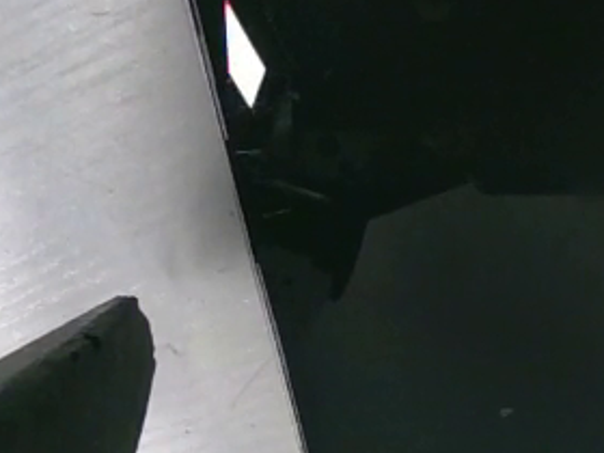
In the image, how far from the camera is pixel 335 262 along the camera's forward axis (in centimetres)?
15.3

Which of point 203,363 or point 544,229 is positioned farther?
point 203,363

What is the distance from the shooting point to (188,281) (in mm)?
168

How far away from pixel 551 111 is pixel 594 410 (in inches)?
2.41

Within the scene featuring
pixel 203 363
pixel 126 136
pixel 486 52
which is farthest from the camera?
pixel 203 363

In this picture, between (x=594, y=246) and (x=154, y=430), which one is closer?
(x=594, y=246)

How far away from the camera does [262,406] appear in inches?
7.18

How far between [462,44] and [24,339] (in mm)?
99

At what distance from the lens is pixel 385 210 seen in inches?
5.79

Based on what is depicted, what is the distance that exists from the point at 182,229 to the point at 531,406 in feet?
0.228

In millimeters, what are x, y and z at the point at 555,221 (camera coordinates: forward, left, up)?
(145, -41, 1)

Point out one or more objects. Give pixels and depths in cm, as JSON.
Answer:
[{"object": "phone", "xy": [464, 130], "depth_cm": 13.9}]

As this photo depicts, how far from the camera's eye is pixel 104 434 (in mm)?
133

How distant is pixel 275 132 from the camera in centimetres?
14.1

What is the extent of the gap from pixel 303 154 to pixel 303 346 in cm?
3.8

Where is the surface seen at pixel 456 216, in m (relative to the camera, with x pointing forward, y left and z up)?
(0.147, -0.025, 0.002)

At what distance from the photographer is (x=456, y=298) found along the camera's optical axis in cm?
15.5

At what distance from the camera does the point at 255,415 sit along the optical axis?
184 mm
